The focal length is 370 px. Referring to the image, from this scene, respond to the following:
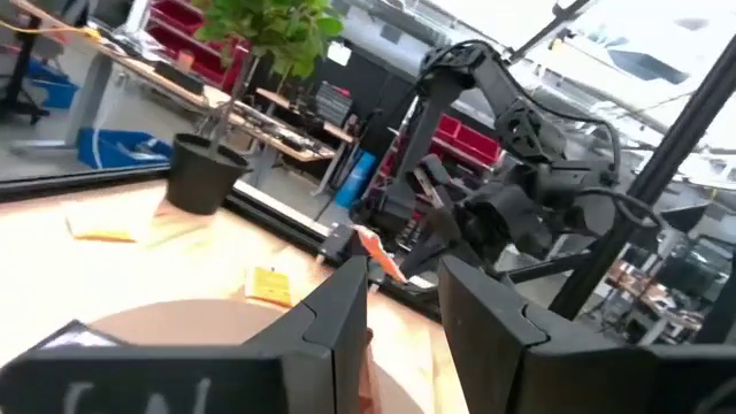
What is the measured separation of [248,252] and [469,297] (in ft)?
1.711

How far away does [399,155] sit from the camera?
0.642 meters

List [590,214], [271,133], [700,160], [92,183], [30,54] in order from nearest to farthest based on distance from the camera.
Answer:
[590,214], [92,183], [271,133], [30,54], [700,160]

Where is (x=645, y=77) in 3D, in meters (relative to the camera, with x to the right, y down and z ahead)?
(2.799, -1.352, 3.751)

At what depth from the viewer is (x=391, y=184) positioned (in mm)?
628

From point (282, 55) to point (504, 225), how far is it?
42.5cm

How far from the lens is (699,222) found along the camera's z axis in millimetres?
4175

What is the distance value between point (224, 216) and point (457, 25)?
460.4cm

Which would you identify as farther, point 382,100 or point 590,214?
point 382,100

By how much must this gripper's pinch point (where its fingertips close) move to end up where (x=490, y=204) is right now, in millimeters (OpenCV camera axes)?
(109, -25, 261)

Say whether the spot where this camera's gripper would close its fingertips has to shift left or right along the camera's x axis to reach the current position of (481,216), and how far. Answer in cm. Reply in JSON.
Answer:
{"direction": "right", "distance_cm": 10.5}

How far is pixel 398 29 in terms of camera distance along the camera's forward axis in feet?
15.056

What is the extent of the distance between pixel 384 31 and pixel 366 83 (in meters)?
0.997

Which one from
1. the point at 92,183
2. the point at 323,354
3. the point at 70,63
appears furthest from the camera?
the point at 70,63

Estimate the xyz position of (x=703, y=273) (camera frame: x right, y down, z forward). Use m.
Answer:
(3.651, 0.691, 4.046)

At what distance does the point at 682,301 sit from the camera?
13.261 feet

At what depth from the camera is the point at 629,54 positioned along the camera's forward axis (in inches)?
143.55

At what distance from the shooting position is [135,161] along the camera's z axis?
2260mm

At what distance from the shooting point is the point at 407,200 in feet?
2.030

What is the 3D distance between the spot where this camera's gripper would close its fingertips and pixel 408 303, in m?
0.578

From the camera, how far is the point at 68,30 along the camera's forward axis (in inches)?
74.64

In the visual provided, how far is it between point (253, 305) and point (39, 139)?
108.13 inches

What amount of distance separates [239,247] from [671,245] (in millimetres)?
5204

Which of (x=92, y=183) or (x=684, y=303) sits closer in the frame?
(x=92, y=183)

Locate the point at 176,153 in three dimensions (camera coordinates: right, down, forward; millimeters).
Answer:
(-293, -85, 558)

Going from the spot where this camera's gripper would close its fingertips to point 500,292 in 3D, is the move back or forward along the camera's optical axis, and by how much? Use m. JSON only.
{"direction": "back", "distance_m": 0.029}

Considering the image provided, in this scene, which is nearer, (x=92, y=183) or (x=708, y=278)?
(x=92, y=183)
